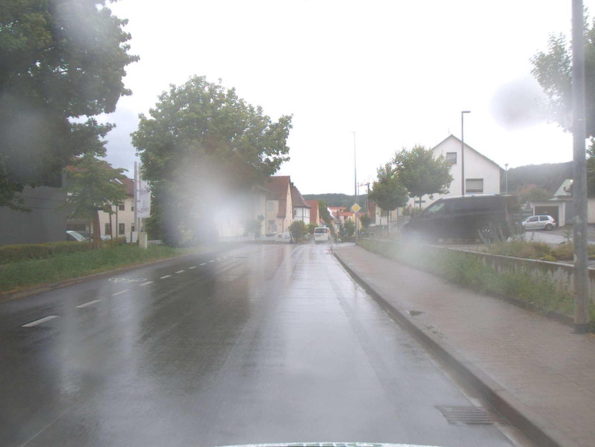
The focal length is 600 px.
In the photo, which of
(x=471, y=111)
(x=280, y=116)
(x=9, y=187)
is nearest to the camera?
(x=9, y=187)

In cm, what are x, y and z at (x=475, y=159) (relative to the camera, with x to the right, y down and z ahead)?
(1904, -644, 6388)

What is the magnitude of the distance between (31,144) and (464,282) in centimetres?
928

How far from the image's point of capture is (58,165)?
1258cm

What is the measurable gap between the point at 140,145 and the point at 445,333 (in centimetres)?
3660

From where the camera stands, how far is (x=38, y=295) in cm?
1237

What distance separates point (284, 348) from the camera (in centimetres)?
747

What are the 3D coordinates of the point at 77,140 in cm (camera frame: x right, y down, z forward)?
(-518, -185, 1419)

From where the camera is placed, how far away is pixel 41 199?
31.0m

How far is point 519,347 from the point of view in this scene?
6.98 meters

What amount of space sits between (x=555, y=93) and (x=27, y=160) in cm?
1119

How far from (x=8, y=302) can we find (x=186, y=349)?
18.1ft

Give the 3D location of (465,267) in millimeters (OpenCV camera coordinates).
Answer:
(3752, 937, 13410)

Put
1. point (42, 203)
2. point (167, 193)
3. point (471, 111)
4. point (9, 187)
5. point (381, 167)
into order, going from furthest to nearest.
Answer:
point (381, 167) > point (167, 193) > point (42, 203) > point (471, 111) > point (9, 187)

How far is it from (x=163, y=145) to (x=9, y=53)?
29962 mm

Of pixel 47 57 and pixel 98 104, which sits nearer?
pixel 47 57

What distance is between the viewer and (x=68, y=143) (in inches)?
557

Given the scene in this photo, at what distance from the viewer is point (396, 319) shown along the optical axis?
9.97 m

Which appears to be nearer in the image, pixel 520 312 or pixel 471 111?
pixel 520 312

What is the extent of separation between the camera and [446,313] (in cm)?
975

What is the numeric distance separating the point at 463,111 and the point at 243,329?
22427mm

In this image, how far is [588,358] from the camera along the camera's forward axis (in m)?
6.26

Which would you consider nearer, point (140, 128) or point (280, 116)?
point (140, 128)
